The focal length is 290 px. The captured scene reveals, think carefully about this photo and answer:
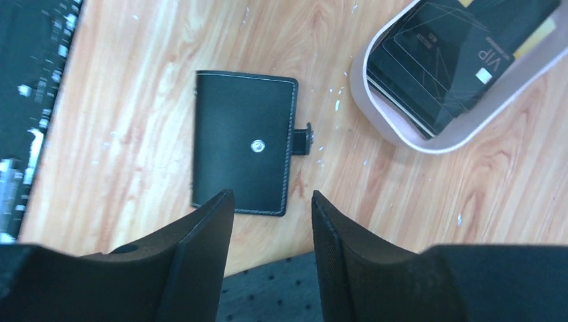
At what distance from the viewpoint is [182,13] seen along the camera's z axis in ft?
0.73

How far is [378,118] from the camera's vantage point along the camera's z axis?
0.21 metres

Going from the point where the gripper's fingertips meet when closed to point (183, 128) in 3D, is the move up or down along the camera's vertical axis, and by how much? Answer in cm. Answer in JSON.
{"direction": "up", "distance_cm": 4.4}

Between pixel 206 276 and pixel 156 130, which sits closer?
pixel 206 276

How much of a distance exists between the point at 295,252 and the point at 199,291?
173 mm

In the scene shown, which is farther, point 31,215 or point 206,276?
point 31,215

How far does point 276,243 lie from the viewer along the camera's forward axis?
0.812 feet

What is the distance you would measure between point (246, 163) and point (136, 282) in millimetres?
168

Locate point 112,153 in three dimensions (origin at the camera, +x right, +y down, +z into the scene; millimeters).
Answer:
(-136, -5, 230)

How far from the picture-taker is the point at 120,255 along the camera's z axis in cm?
6.7

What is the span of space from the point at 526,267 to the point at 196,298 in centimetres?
7.8

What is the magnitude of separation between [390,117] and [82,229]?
271 mm

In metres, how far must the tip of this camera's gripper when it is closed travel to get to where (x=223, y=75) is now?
0.11

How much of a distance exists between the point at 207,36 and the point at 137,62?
0.193ft

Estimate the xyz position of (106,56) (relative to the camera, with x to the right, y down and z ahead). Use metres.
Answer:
(-0.137, -0.080, 0.223)

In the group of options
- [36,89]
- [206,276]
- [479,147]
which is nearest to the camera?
[206,276]

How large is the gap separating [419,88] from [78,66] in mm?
268

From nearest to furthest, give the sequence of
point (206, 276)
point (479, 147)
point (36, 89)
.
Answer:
point (206, 276) < point (36, 89) < point (479, 147)

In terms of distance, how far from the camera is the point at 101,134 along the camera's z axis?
8.98 inches

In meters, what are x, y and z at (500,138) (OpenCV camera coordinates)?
(0.195, -0.018, 0.253)

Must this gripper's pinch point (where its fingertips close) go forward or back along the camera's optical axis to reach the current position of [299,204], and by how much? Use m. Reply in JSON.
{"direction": "forward", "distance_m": 0.097}

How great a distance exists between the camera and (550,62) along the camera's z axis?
8.03 inches

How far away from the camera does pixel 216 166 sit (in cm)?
21.5

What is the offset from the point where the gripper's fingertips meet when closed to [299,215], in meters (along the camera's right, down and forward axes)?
(0.021, 0.029, 0.098)

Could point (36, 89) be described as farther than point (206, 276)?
Yes

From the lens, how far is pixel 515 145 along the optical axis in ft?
0.84

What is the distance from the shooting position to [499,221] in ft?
0.86
